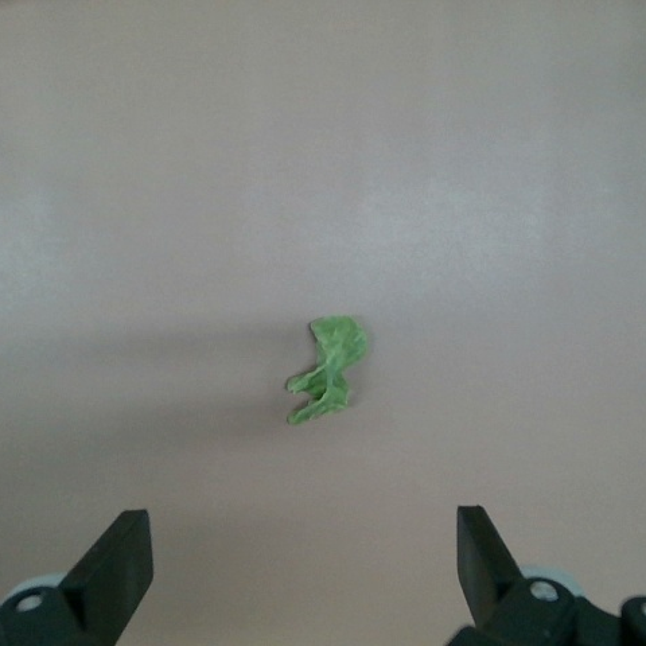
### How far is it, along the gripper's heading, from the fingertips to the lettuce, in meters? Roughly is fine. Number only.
0.40

